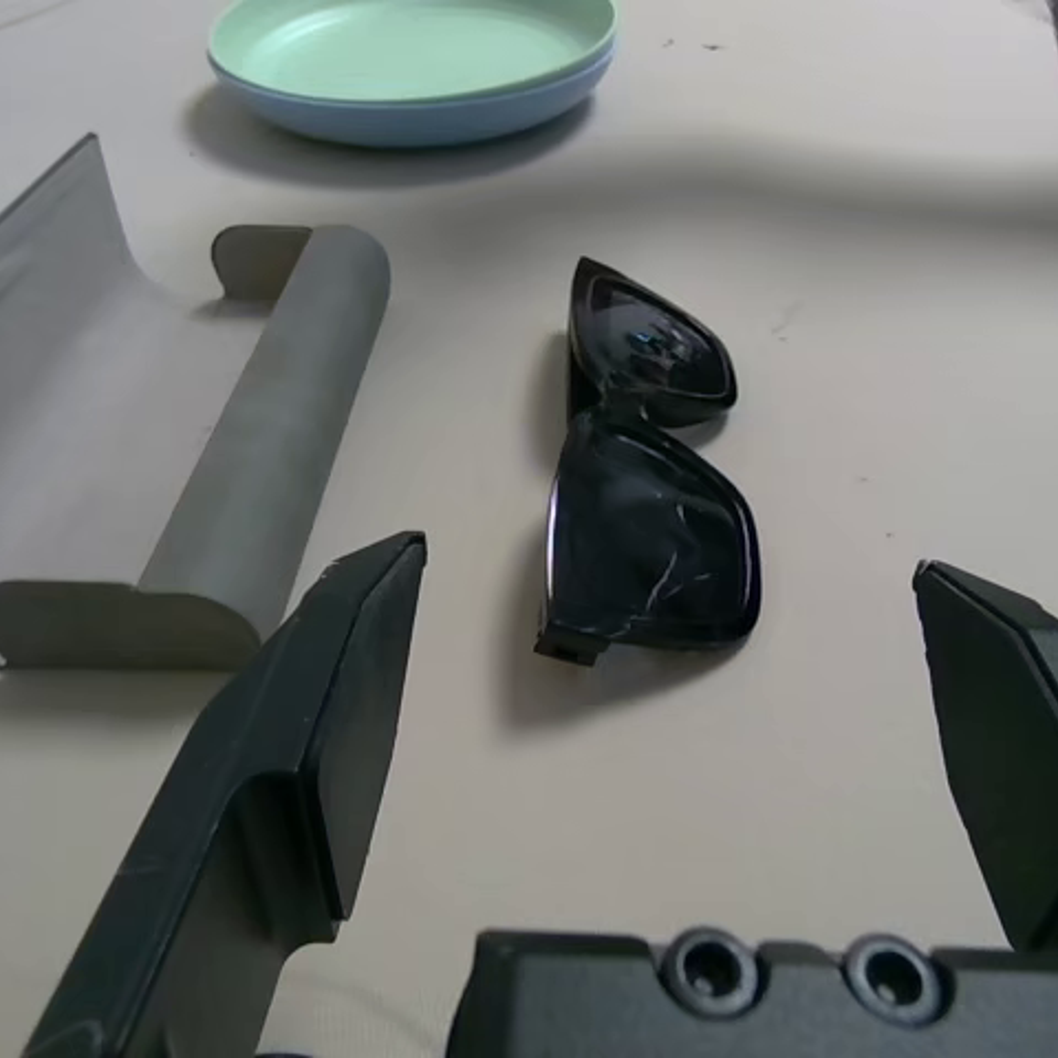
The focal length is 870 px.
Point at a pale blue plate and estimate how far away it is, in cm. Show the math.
Location: (402, 111)
Opposite edges: (217, 74), (602, 74)
Size in the image = 602 - 217 = 385 px
Real size ~ 16.4 cm
Distance = focal length * real size / size in the image = 870 * 16.4 / 385 = 37.1 cm
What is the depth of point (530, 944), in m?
0.060
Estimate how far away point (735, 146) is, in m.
0.396
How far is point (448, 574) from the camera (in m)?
0.206
